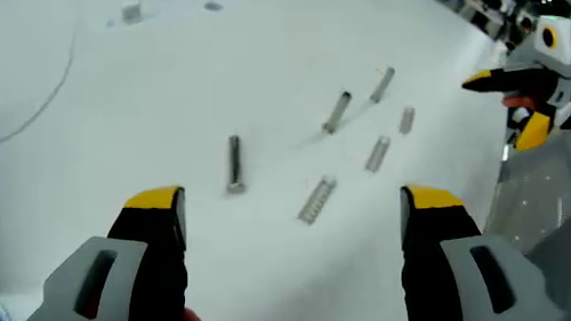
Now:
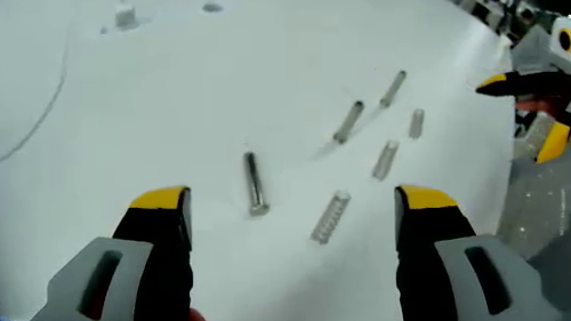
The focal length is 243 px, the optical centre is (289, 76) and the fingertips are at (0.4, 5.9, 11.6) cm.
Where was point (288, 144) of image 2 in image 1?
[278, 131]
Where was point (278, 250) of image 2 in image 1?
[263, 228]
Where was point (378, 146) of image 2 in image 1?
[370, 141]
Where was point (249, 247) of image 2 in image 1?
[234, 223]
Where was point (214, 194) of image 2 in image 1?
[199, 179]
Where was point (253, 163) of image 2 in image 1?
[237, 146]
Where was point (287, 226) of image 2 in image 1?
[270, 205]
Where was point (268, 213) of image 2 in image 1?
[249, 191]
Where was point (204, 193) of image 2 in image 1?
[191, 180]
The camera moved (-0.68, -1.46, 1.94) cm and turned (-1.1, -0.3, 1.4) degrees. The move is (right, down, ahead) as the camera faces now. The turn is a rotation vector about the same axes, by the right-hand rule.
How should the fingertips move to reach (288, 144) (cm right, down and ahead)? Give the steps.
Match in image 1: (278, 131)
Lens distortion: small
Corrected for the turn = (278, 131) rotated by (1.1, 0.3, -1.4) degrees = (281, 126)
Parallax in y = 126 - 144 = -18 px
Pixels from centre = 126 - 76 = 50 px
Depth = (focal length * move down - pixels from centre * move ahead) / parallax = (243 * (-1.46) - 50 * 1.94) / (-18) = (-354.78 - 97) / (-18) = -451.78 / (-18) = 25.1 cm
Right of the camera: about -0.1 cm
Down from the camera: about 7.2 cm
Offset = (right, down, depth) - fingertips = (-0.1, 7.2, 25.1) - (0.4, 5.9, 11.6) = (-0.5, 1.3, 13.5) cm
Between the fingers? no
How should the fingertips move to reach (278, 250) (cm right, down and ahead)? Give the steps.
Match in image 1: (263, 228)
Lens distortion: too large to triangulate
Depth: about 16.1 cm
Right of the camera: about -0.9 cm
Down from the camera: about 14.2 cm
Offset = (right, down, depth) - fingertips = (-0.9, 14.2, 16.1) - (0.4, 5.9, 11.6) = (-1.3, 8.3, 4.5) cm
Between the fingers? no
